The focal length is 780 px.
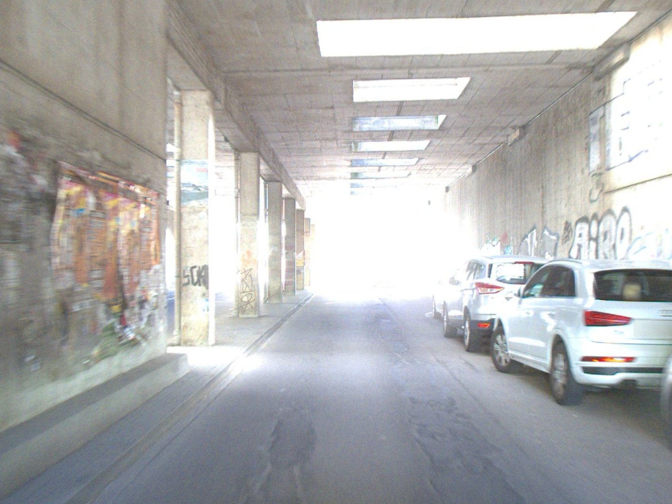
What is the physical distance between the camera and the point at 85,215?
670cm

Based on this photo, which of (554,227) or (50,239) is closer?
(50,239)

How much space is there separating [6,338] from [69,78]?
7.33 feet

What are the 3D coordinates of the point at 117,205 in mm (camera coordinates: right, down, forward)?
(-2150, -439, 7639)

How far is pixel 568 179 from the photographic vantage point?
1698cm

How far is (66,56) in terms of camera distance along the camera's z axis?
6.29 m

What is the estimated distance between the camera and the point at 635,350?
7.87 metres

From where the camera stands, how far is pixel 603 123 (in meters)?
14.6

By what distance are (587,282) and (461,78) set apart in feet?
24.8

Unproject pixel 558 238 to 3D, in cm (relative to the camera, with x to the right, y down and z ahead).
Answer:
(510, -30, 1771)

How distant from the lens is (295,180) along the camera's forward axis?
107ft

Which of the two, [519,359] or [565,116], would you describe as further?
[565,116]

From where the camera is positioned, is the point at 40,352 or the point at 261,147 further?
the point at 261,147

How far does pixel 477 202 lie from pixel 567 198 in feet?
38.8

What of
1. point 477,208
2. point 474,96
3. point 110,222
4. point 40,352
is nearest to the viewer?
point 40,352

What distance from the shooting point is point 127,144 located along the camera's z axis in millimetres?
8047

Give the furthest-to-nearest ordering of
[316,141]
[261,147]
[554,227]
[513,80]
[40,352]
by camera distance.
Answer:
[316,141] → [261,147] → [554,227] → [513,80] → [40,352]

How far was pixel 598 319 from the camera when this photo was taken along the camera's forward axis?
8.09 m

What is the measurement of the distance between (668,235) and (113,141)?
8283 mm

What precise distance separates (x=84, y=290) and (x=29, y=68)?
6.33 ft

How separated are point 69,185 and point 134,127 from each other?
2.12 m

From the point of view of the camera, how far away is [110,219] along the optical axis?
7.46m

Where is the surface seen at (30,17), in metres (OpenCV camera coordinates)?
(-2.18, -1.59, 5.55)
